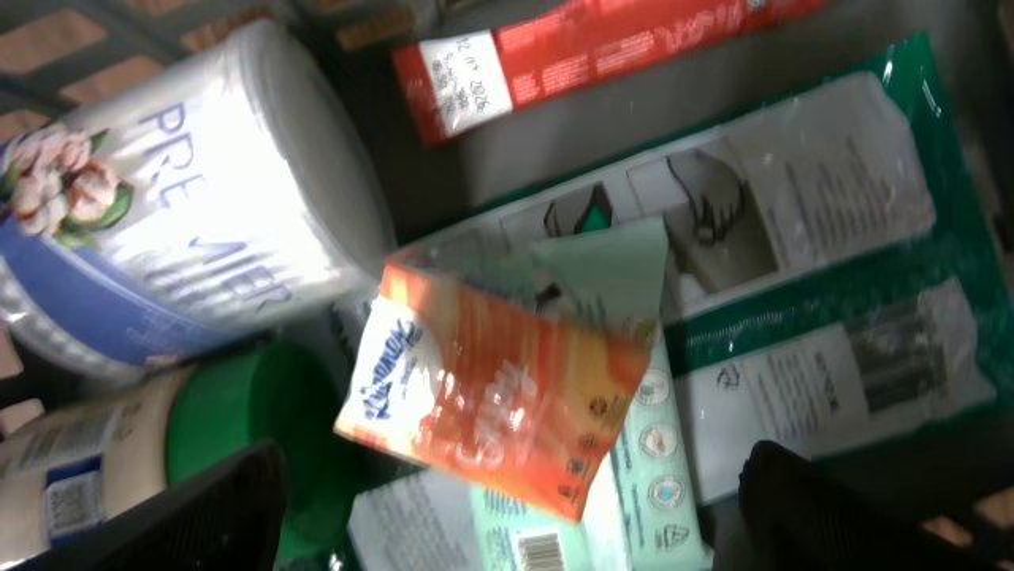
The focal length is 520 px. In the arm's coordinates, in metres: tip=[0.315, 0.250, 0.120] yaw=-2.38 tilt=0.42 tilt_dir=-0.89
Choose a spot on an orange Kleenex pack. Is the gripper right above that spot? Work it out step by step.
Orange Kleenex pack: pixel (491, 394)
Where the gripper would land: (500, 410)
Offset right in the image ≈ -0.002 m
Offset up in the image ≈ 0.003 m
Image right, in the arm's axes = (cos(yaw), sin(yaw)) = (cos(-2.38), sin(-2.38)) = (-0.724, -0.690)
Image up, in the arm's axes = (-sin(yaw), cos(yaw)) = (0.690, -0.724)
Move = offset right × image right + offset up × image up = -0.002 × (-0.724, -0.690) + 0.003 × (0.690, -0.724) = (0.004, -0.001) m
New position = tip + move = (0.315, 0.250) + (0.004, -0.001) = (0.319, 0.249) m
Distance to move = √(0.004² + (-0.001)²) = 0.004 m
Lined up (within 0.02 m)? 0.004 < 0.02, so yes
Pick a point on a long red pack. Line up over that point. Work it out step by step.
Long red pack: pixel (472, 76)
Where the gripper would land: (500, 410)
Offset right in the image ≈ -0.010 m
Offset up in the image ≈ 0.102 m
Image right, in the arm's axes = (cos(yaw), sin(yaw)) = (cos(-2.38), sin(-2.38)) = (-0.724, -0.690)
Image up, in the arm's axes = (-sin(yaw), cos(yaw)) = (0.690, -0.724)
Move = offset right × image right + offset up × image up = -0.010 × (-0.724, -0.690) + 0.102 × (0.690, -0.724) = (0.078, -0.067) m
New position = tip + move = (0.315, 0.250) + (0.078, -0.067) = (0.393, 0.183) m
Distance to move = √(0.078² + (-0.067)²) = 0.103 m
Lined up before moving (within 0.02 m)? 0.103 ≥ 0.02, so no
